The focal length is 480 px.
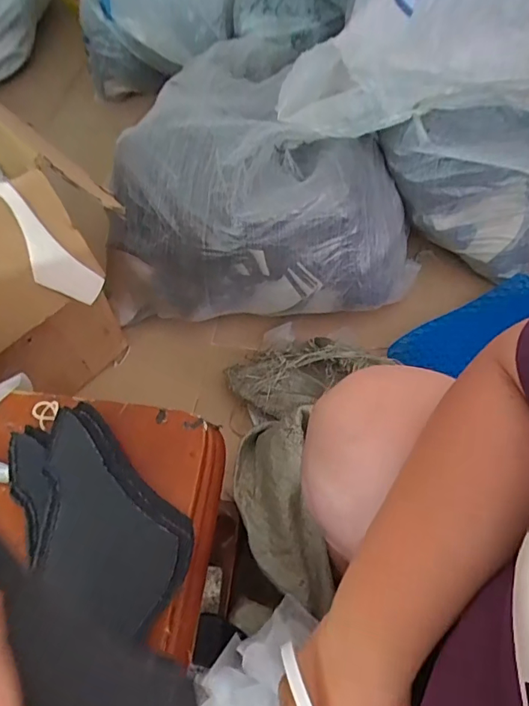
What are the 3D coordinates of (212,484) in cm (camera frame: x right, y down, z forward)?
(-4.3, 10.9, 39.6)

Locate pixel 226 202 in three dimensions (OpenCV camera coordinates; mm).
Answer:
(-56, -222, 707)

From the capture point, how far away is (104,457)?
1.172 ft

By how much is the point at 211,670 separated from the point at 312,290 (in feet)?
1.80

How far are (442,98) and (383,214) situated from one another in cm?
19.4

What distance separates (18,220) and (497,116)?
693 millimetres

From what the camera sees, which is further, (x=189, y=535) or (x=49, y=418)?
(x=49, y=418)

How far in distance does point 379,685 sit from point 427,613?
1.97 inches

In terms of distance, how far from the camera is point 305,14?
106.4 cm

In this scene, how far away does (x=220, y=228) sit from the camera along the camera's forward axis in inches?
28.42

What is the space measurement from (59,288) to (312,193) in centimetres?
39.1

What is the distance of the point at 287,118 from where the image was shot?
776mm

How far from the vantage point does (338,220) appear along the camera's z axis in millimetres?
748

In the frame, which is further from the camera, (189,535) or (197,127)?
(197,127)

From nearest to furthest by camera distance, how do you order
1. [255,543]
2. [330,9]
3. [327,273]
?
[255,543]
[327,273]
[330,9]

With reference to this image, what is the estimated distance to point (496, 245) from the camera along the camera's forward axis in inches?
34.07

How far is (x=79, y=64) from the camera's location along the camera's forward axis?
131.2 cm

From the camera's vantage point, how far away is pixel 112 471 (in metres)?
0.35

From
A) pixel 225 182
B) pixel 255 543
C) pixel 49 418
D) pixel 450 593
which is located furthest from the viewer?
pixel 225 182

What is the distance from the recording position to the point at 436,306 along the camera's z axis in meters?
0.95

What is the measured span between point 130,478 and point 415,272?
0.80m

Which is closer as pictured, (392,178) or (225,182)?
(225,182)

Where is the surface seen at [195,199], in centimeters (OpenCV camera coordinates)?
(-10.7, -23.6, 73.5)
